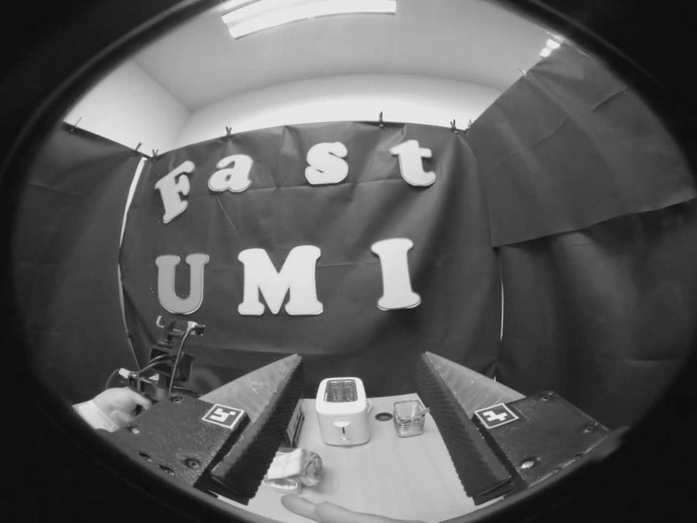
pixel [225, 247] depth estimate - 89.3 centimetres
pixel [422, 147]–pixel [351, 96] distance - 60.3 centimetres
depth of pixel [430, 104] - 105.7 centimetres
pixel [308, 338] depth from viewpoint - 85.9 centimetres
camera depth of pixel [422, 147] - 97.4 centimetres
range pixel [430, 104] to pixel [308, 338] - 159.3 centimetres
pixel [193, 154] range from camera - 90.2 centimetres
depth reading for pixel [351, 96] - 106.0 centimetres
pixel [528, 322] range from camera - 67.1 centimetres
